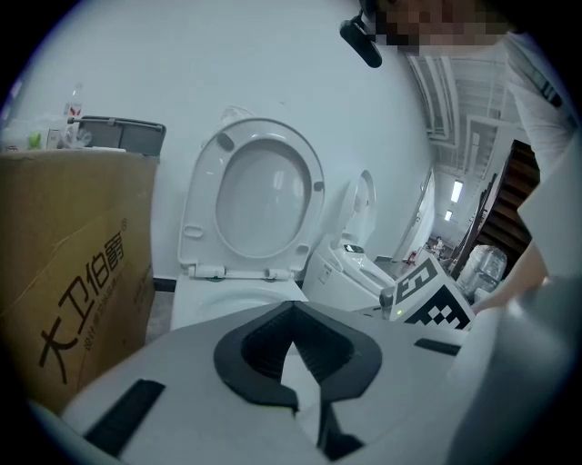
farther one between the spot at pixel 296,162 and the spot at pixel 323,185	spot at pixel 323,185
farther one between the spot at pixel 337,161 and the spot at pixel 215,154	spot at pixel 337,161
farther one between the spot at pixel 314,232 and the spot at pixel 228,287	spot at pixel 314,232
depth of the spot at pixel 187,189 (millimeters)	227
